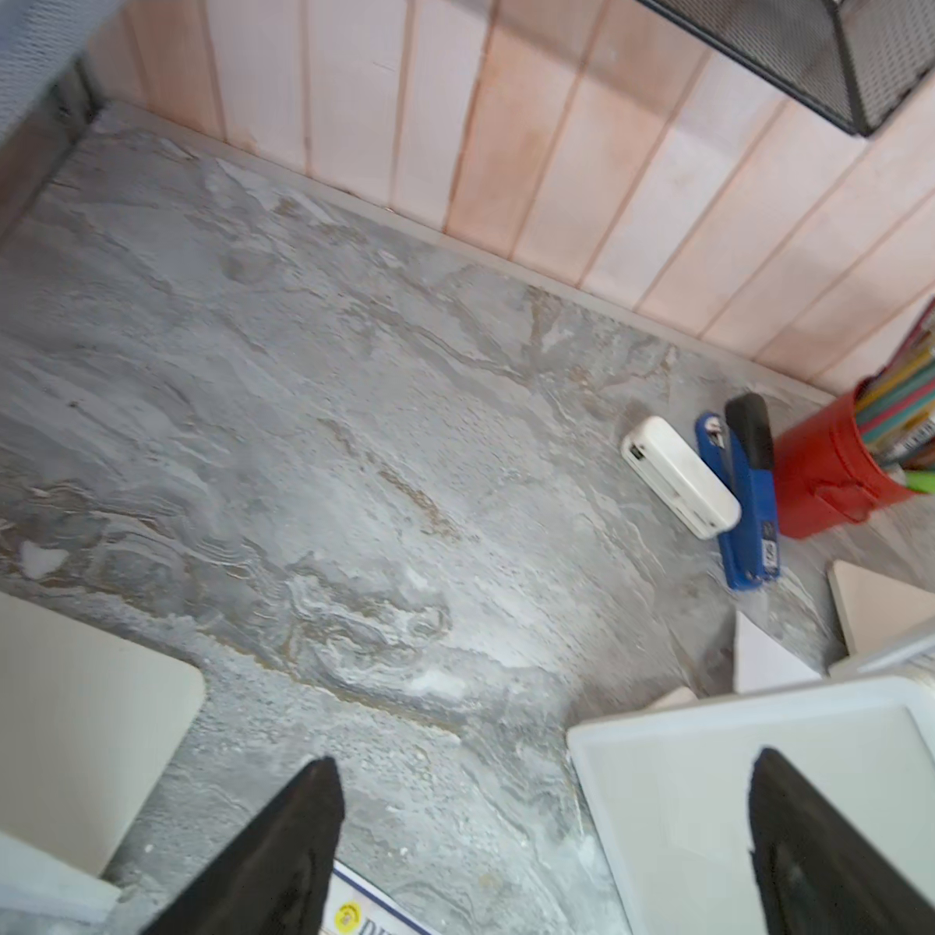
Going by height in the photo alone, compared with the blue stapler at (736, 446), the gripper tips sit lower.
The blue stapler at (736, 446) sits 43.1 centimetres from the camera.
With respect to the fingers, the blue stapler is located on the right.
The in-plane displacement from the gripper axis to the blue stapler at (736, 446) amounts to 15.9 centimetres to the right and 8.5 centimetres down.
